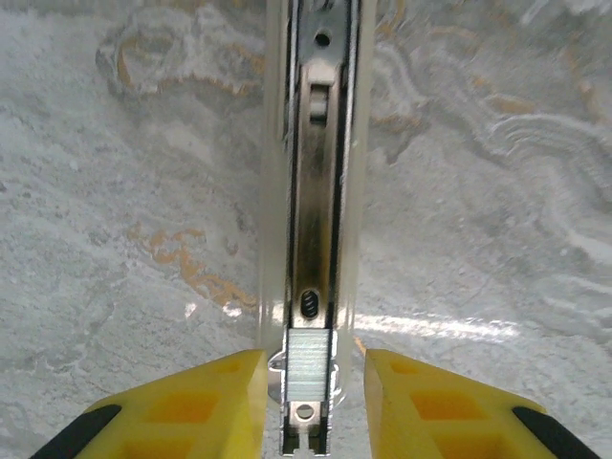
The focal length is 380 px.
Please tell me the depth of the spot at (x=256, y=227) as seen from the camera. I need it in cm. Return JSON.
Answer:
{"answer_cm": 13.3}
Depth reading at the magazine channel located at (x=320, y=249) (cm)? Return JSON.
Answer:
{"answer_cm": 9.9}
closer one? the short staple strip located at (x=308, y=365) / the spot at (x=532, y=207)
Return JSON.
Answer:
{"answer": "short staple strip located at (x=308, y=365)"}
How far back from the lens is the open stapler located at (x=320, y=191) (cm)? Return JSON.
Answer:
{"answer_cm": 9.6}
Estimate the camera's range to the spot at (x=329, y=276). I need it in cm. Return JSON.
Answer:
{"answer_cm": 10.1}
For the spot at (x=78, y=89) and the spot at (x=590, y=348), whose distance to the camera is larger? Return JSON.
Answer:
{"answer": "spot at (x=590, y=348)"}
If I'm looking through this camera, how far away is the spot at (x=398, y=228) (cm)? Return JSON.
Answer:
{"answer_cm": 13.3}
